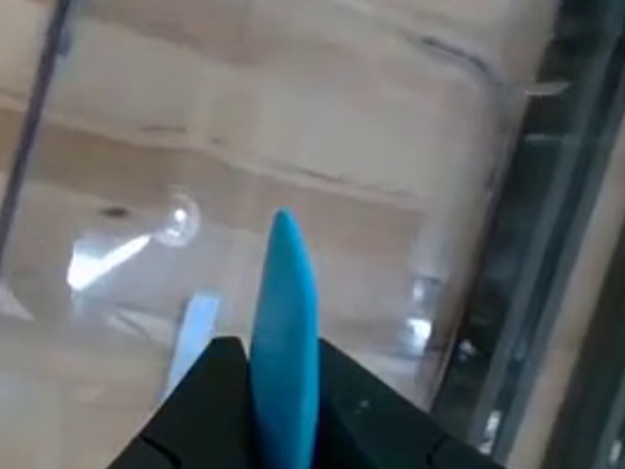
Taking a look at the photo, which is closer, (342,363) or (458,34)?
(342,363)

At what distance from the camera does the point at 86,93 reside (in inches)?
7.75

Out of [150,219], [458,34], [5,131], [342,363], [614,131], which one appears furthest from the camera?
[614,131]

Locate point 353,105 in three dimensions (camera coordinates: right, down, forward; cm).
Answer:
(1.1, -3.8, 23.3)

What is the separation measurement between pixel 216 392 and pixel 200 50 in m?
0.143

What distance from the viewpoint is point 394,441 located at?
74 millimetres

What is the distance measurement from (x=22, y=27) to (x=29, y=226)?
0.170 ft

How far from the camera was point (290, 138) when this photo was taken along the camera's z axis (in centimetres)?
22.6

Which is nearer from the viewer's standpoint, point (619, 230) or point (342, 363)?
point (342, 363)

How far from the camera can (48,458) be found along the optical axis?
0.211 meters

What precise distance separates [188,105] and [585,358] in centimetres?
17.1

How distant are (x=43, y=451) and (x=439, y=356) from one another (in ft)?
0.432

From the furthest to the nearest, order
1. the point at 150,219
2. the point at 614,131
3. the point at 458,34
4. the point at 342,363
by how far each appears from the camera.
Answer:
the point at 614,131 > the point at 458,34 > the point at 150,219 > the point at 342,363

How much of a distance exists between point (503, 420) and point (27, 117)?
0.185 metres

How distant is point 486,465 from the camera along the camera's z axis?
0.232 feet

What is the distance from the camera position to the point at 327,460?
78mm

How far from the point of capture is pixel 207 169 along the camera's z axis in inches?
8.51

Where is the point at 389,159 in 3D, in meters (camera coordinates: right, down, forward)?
(0.022, -0.023, 0.242)

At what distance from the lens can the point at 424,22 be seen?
0.238m

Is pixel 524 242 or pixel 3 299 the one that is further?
pixel 524 242

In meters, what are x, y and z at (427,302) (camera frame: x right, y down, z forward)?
(0.036, 0.022, 0.258)

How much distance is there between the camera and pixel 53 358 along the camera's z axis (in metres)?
0.206
